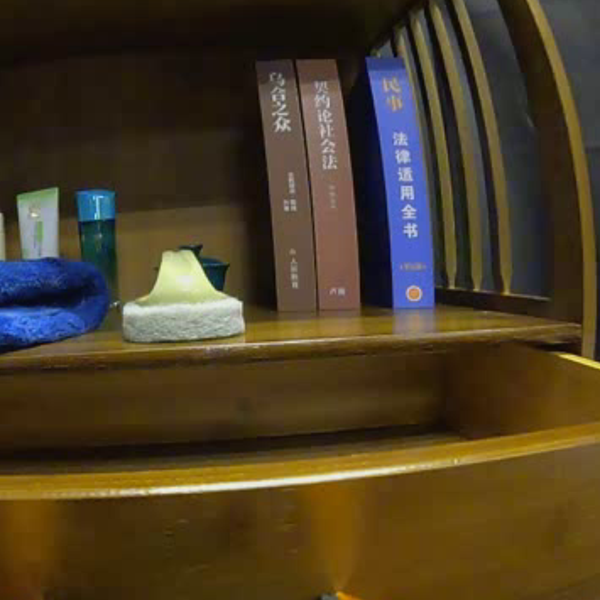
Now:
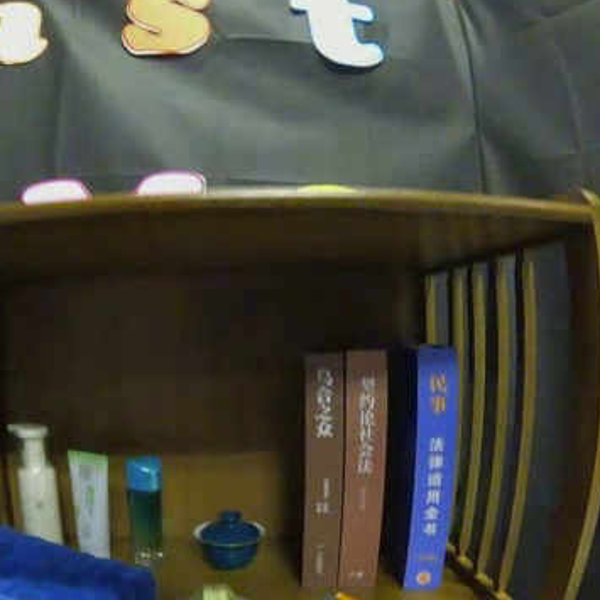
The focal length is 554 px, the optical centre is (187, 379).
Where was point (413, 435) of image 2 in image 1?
[374, 133]
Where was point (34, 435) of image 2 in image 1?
out of view
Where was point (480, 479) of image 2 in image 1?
[455, 197]
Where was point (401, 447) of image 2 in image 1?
[365, 146]
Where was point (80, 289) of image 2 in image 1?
[33, 69]
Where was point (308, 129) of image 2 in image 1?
out of view
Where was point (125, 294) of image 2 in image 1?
[78, 69]
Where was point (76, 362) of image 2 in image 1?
[28, 133]
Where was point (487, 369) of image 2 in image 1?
[443, 104]
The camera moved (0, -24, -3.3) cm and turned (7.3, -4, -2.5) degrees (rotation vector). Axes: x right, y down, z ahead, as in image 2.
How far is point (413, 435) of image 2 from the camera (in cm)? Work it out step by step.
Match in image 1: (374, 133)
Lens distortion: too large to triangulate
Estimated depth ~ 46.6 cm
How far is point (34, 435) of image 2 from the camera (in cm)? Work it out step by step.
Match in image 1: out of view, so can't triangulate
Estimated depth ~ 56.3 cm
